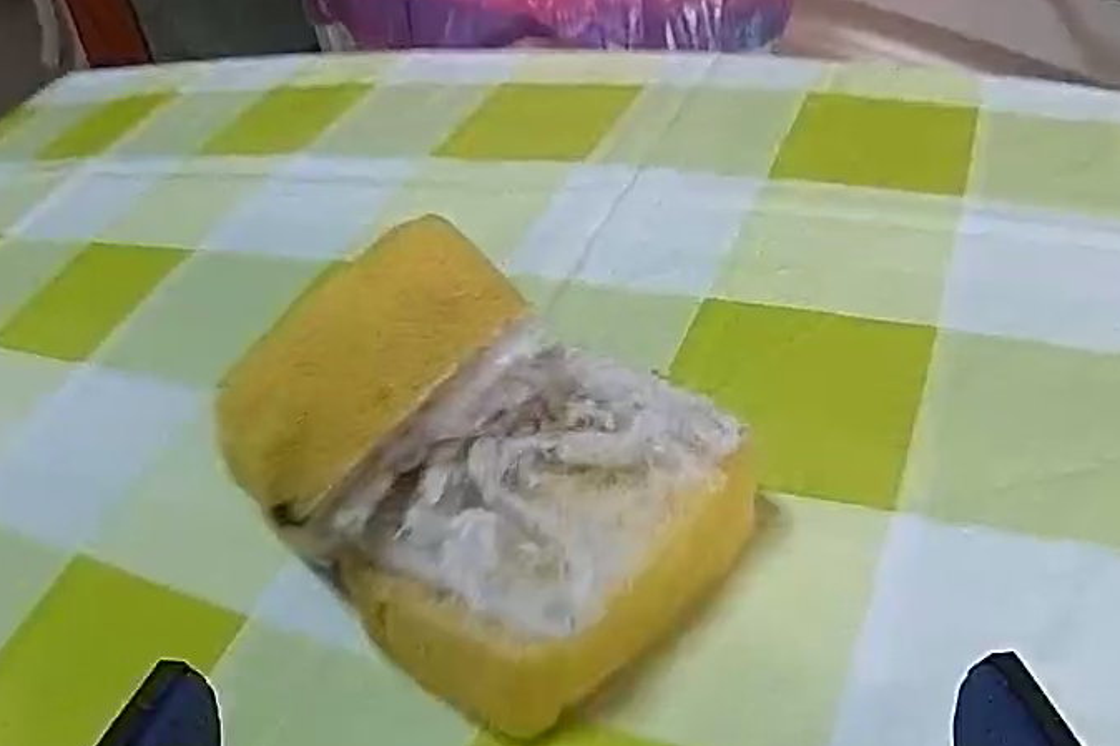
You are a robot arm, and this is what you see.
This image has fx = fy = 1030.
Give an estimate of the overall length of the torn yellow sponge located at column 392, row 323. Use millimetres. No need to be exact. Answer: 53 millimeters
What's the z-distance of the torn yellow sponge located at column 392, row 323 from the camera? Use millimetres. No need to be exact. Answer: 152 millimeters
